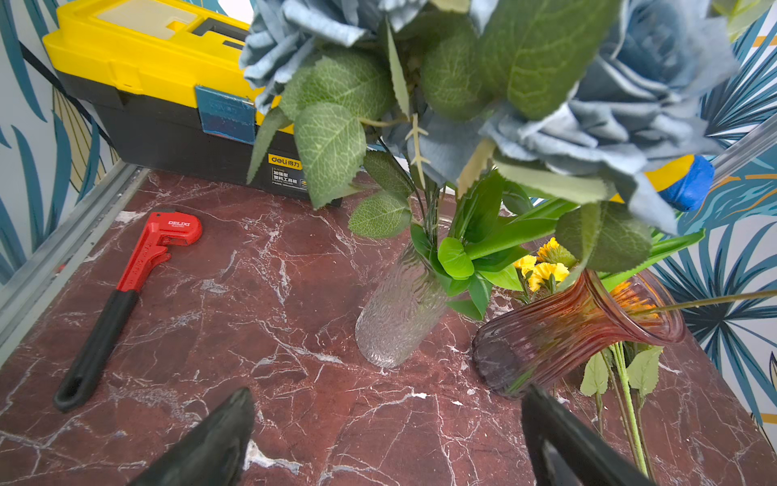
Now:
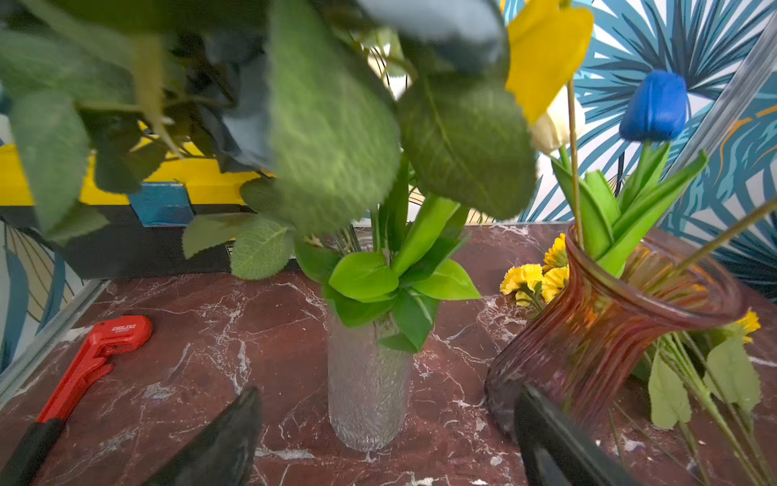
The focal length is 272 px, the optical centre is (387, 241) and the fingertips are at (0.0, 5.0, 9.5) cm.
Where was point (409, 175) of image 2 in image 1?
[504, 193]
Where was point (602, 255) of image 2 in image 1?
[605, 277]
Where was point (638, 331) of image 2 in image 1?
[607, 335]
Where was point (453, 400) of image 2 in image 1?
[447, 345]
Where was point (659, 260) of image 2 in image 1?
[638, 290]
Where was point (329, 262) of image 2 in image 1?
[420, 236]
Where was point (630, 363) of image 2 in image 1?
[590, 354]
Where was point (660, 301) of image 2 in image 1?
[633, 321]
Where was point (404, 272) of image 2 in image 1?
[475, 260]
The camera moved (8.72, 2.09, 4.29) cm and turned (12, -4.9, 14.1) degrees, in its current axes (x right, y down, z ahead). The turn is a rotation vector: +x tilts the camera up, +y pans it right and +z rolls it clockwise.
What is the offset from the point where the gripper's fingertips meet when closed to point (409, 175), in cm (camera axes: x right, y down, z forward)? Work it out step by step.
Same point in image 1: (504, 193)
Lens distortion: small
Corrected for the turn = (504, 193) rotated by (-12, 4.9, -14.1) degrees = (520, 219)
Parallax in x = 520 - 409 = 111 px
Pixels from centre = 520 - 387 = 133 px
Depth = (focal length · move right - pixels from centre · move ahead) / parallax = (272 · 8.72 - 133 · 4.29) / 111 = (2371.84 - 570.57) / 111 = 1801.27 / 111 = 16.2 cm
Right of the camera ≈ 1.3 cm
Down from the camera ≈ -3.7 cm
Offset = (right, down, depth) - fingertips = (1.3, -3.7, 16.2) - (0.0, 5.0, 9.5) = (1.3, -8.7, 6.7) cm
Would closing now pinch that exact spot? no
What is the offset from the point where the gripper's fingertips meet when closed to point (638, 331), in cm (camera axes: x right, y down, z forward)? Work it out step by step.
Same point in image 1: (607, 335)
Lens distortion: small, but non-square pixels can throw off triangulation
Depth ≈ 17.8 cm
Right of the camera ≈ 16.5 cm
Down from the camera ≈ 5.5 cm
Offset = (right, down, depth) - fingertips = (16.5, 5.5, 17.8) - (0.0, 5.0, 9.5) = (16.5, 0.5, 8.3) cm
Would closing now pinch that exact spot? no
